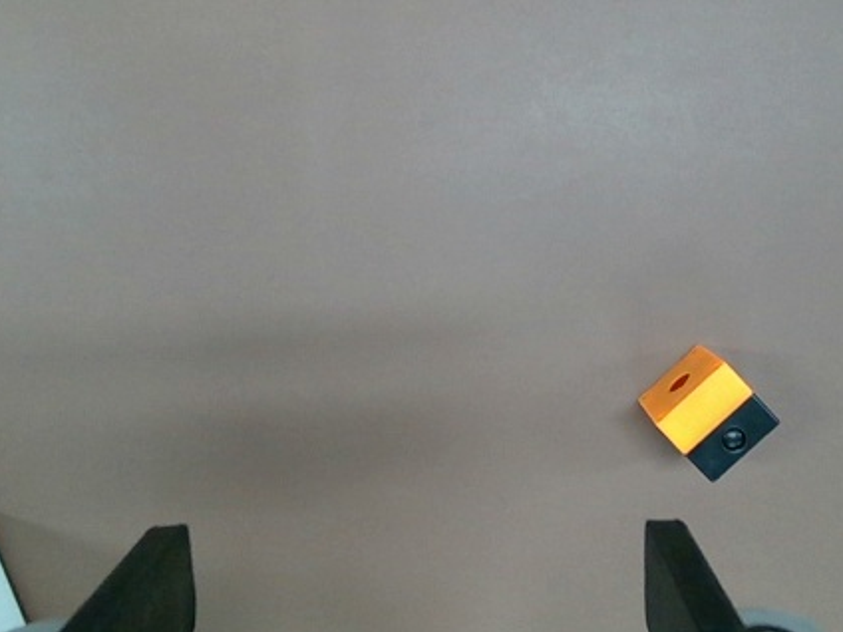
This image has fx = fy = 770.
Input: i need the depth for the block near (700, 404)
Report lengths in centimetres.
Output: The camera is separated from the block near (700, 404) by 58.4 cm.
Input: The block near (700, 404): how wide? Report lengths in centimetres.
Output: For the block near (700, 404), the width is 8.6 cm.
